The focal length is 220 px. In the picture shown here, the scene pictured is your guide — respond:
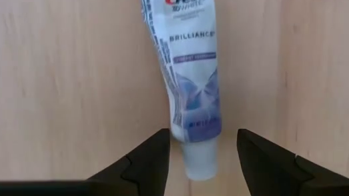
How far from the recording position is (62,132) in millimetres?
109

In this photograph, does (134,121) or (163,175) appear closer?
(163,175)

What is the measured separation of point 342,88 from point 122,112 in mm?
118

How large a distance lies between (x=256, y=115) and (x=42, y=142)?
110 mm

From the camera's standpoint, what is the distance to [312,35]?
10.7 centimetres

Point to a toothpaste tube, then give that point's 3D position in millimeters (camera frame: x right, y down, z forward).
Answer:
[186, 74], at (5, -9, 86)

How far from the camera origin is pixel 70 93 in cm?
10.6

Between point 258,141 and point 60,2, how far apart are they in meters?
0.105

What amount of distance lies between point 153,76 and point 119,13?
3.3cm

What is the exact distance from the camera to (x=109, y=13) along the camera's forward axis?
3.98 inches

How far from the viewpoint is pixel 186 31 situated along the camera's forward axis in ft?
0.281

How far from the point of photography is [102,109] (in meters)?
0.108

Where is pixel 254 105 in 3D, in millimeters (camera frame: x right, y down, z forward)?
(42, 4, 111)

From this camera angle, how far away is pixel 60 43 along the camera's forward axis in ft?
0.336

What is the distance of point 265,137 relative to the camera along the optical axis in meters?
0.114

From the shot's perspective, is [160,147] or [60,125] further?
[60,125]

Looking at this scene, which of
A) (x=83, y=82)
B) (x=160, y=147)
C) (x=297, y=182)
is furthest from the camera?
(x=83, y=82)

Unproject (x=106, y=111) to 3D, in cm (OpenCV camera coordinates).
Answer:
(-3.3, 0.7, 10.8)
